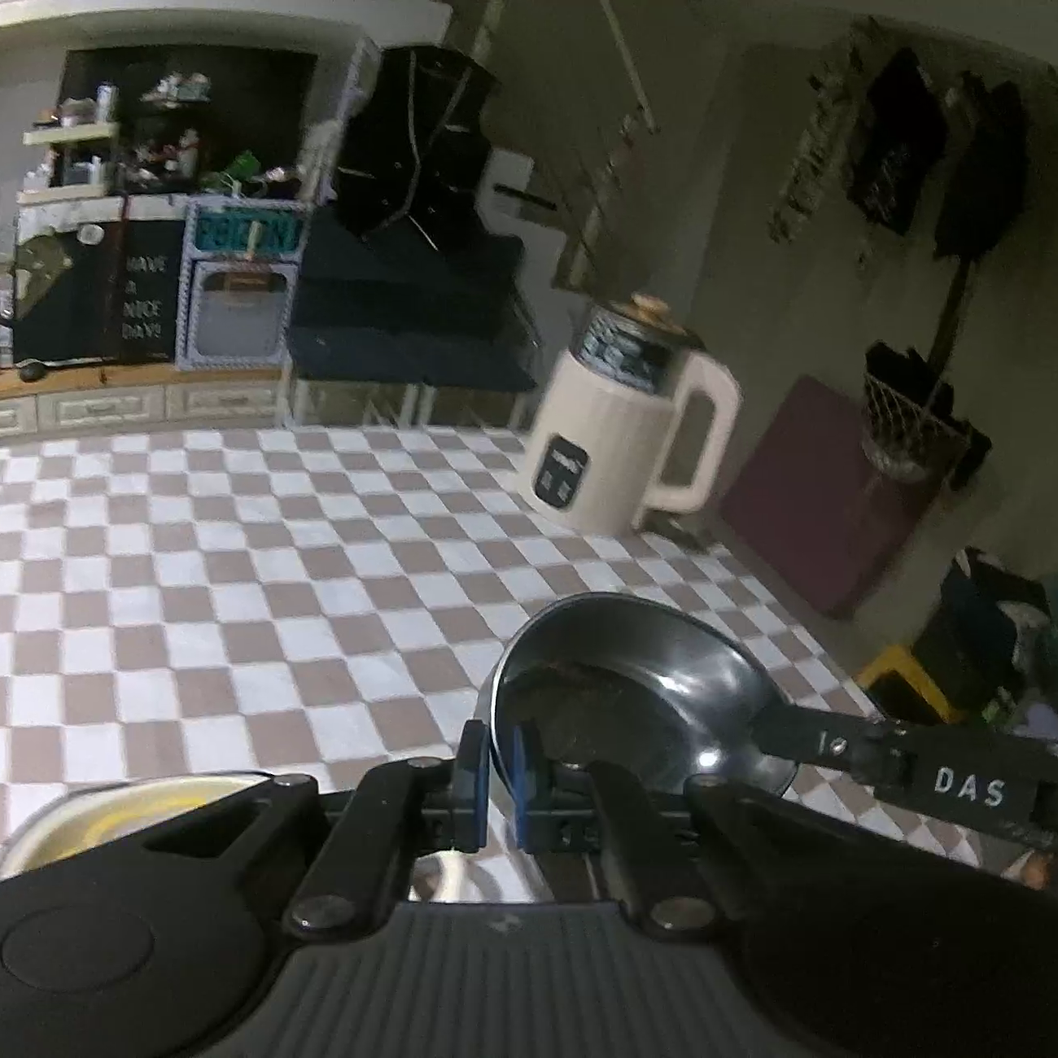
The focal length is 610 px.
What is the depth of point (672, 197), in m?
2.278
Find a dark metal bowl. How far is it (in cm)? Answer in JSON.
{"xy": [629, 681], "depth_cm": 21.4}
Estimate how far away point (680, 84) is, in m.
1.835
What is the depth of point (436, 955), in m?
0.053
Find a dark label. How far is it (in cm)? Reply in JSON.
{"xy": [561, 468], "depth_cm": 57.7}
